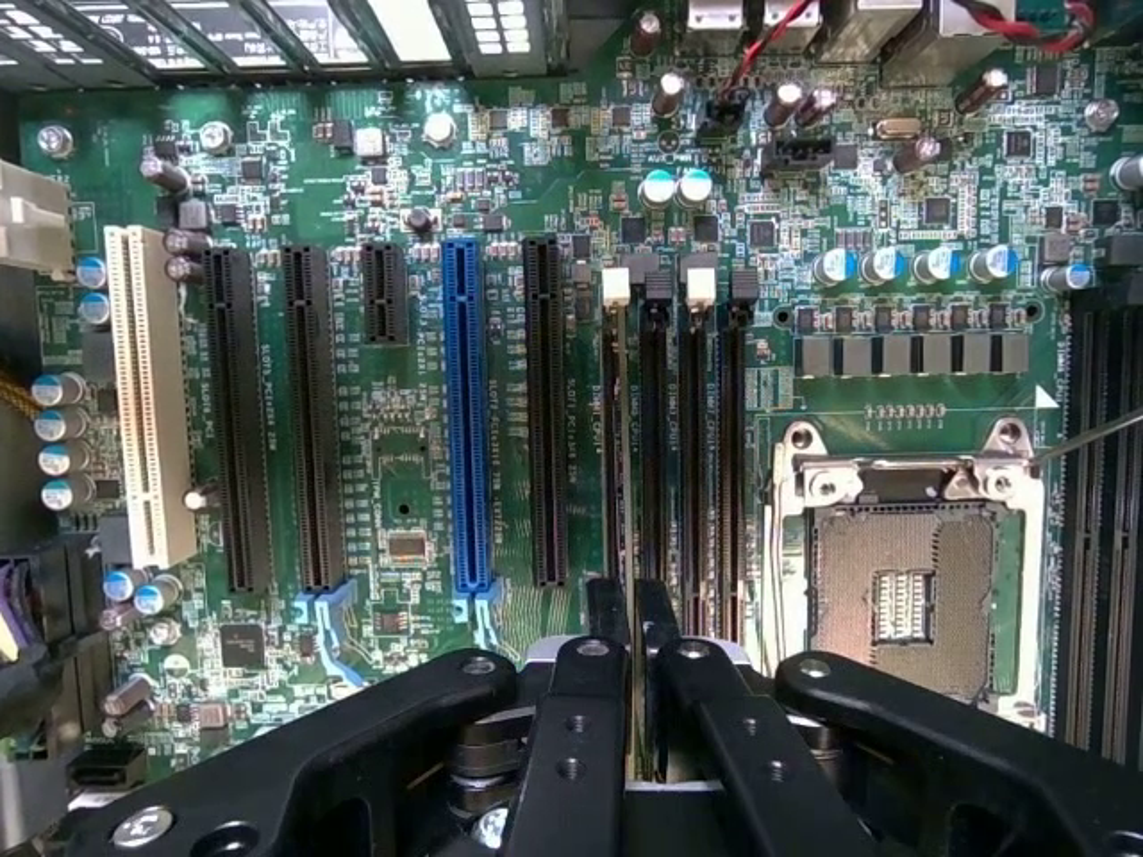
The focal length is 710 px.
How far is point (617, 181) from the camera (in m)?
0.183
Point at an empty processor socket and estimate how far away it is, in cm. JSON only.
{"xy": [911, 599], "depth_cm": 19.1}
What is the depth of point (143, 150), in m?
0.182
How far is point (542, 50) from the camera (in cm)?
16.8
